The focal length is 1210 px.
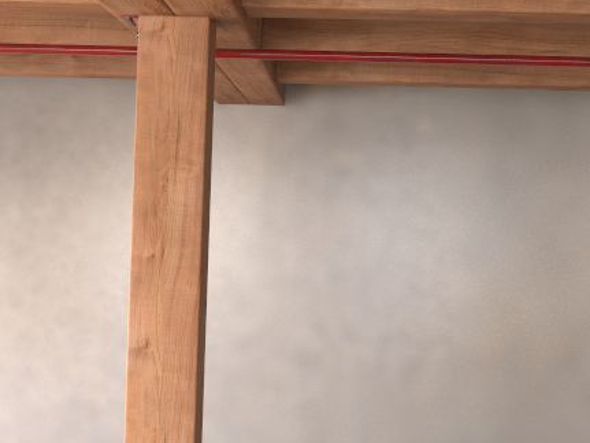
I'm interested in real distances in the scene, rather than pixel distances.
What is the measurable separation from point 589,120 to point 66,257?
424cm

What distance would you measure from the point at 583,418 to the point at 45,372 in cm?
423

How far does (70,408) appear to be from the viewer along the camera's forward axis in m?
9.67

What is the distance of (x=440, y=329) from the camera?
9561mm

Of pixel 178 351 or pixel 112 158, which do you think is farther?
pixel 112 158

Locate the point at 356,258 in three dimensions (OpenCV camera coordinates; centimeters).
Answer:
(48, 29, 958)

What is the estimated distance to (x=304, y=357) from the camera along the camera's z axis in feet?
31.5

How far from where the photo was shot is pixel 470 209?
954 centimetres

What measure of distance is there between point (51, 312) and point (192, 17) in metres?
5.23

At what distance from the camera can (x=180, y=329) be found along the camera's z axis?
16.2ft

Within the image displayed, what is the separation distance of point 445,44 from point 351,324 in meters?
3.70

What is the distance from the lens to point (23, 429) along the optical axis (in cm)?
968

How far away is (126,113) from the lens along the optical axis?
378 inches

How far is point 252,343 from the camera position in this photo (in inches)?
378

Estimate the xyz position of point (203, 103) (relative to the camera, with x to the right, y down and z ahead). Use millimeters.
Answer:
(-373, -478, 4904)

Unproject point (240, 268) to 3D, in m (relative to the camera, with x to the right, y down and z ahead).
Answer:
(-0.44, 0.37, 9.60)

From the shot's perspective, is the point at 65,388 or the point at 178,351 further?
the point at 65,388

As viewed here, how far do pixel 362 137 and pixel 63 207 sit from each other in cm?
244

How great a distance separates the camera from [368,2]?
192 inches

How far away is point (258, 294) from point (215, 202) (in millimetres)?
800

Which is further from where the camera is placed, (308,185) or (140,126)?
(308,185)
